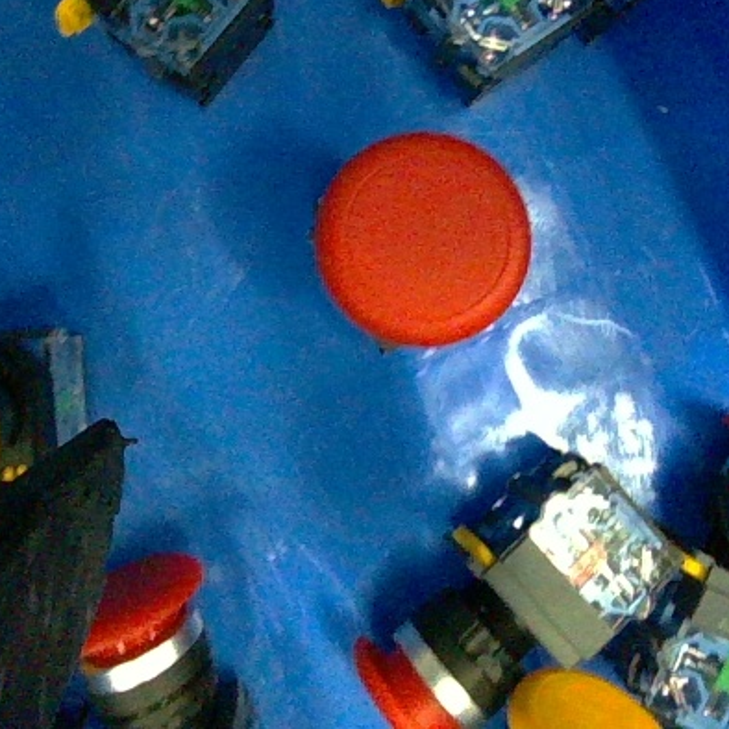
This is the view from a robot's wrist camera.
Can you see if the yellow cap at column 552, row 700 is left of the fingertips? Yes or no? No.
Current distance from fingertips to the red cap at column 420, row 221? 3.8 cm.
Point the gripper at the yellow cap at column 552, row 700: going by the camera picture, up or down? Down.
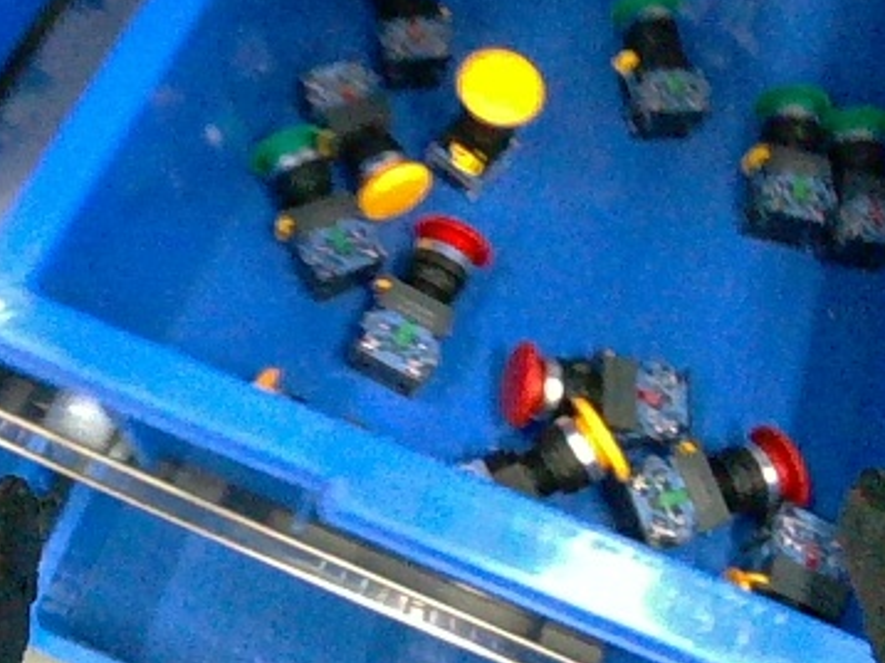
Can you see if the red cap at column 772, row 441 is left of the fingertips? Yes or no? No.
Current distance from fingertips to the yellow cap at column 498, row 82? 34.9 cm.
